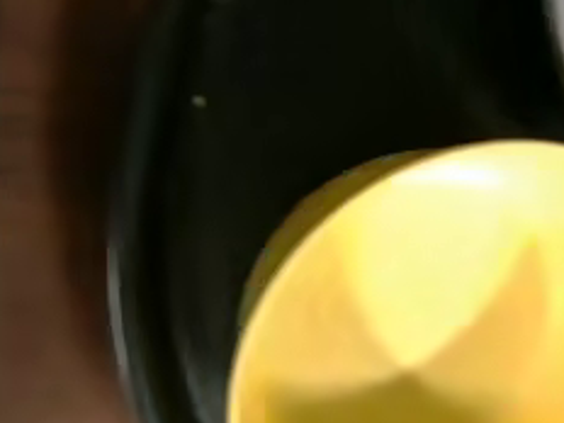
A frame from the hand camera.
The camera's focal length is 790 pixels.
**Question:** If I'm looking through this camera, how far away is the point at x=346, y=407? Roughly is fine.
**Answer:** Somewhere near 23 centimetres.

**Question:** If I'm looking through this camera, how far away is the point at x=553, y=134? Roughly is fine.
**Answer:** Somewhere near 23 centimetres.

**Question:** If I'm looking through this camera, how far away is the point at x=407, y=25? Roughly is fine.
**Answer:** Somewhere near 21 centimetres.

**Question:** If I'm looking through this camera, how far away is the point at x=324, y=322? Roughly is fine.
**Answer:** Somewhere near 22 centimetres.

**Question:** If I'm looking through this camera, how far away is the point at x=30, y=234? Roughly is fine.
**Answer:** Somewhere near 20 centimetres.

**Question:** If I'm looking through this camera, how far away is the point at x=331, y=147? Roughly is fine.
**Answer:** Somewhere near 22 centimetres.

